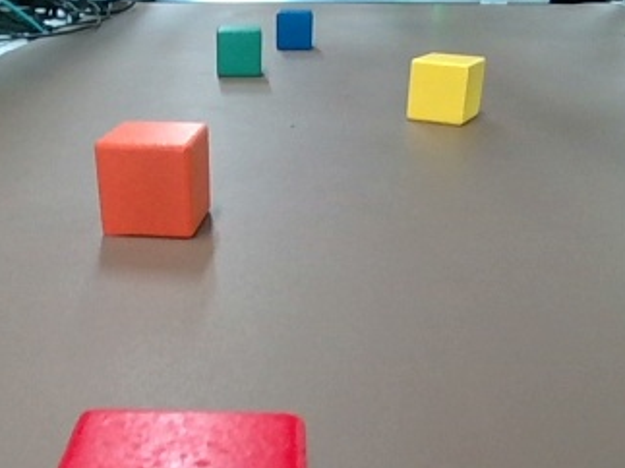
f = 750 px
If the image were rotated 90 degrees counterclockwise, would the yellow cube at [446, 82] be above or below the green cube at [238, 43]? above
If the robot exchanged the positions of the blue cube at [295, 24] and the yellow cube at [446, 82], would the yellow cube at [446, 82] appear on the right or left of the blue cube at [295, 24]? left
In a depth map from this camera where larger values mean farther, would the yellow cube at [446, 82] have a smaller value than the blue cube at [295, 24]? yes
